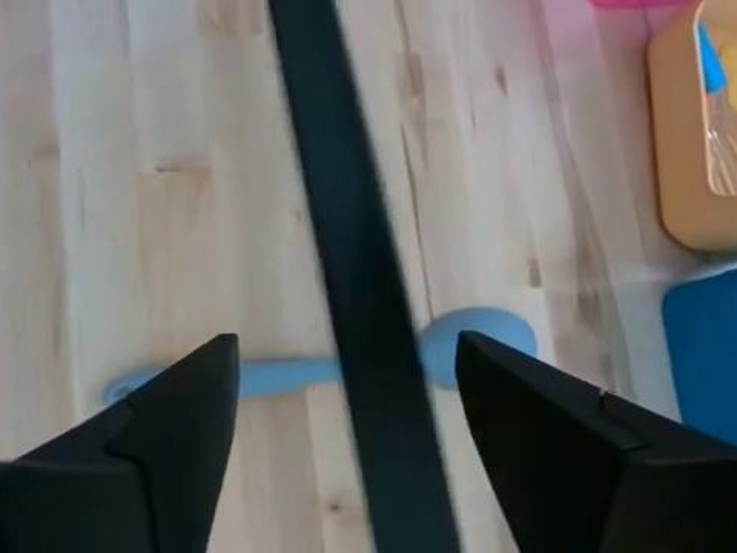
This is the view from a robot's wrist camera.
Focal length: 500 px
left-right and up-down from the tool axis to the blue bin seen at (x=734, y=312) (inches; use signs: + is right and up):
(9.9, -2.9)
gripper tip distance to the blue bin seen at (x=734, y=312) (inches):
12.6
